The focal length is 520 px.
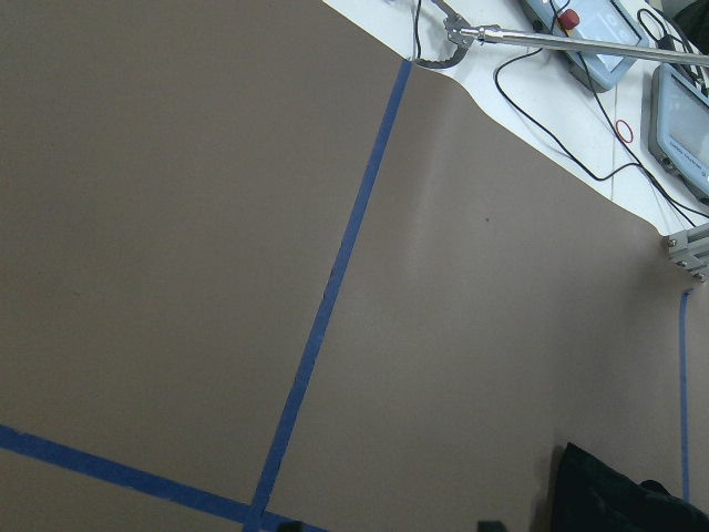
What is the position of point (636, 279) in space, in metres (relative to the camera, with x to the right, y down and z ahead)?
(0.297, 0.011, 0.543)

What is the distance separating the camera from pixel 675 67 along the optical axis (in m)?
0.942

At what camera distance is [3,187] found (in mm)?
290

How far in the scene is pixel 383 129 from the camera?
0.440m

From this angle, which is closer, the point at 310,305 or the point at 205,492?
the point at 205,492

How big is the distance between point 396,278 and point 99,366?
8.36 inches

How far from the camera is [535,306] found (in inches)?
18.15

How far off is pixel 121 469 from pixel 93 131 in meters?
0.204

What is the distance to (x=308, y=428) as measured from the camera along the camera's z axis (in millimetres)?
330

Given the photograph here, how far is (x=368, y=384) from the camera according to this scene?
14.16 inches

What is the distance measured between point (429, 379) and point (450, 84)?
0.284 meters

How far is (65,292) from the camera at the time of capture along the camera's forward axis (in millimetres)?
289

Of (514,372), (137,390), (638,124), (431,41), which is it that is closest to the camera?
(137,390)

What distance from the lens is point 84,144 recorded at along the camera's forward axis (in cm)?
31.8

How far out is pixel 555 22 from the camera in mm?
771

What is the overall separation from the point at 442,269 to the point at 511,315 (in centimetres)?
7.6

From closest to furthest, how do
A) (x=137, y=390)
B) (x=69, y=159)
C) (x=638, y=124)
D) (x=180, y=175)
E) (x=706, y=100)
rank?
(x=137, y=390), (x=69, y=159), (x=180, y=175), (x=638, y=124), (x=706, y=100)

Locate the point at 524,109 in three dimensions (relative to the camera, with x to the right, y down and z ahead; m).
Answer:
(0.238, -0.224, 0.723)

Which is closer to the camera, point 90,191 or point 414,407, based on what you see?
point 90,191

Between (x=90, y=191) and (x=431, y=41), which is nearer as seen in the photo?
(x=90, y=191)

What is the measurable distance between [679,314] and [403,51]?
442 millimetres

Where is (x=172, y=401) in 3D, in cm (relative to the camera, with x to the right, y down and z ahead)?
(-10.5, 7.7, 29.7)

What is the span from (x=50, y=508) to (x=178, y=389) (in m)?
0.083
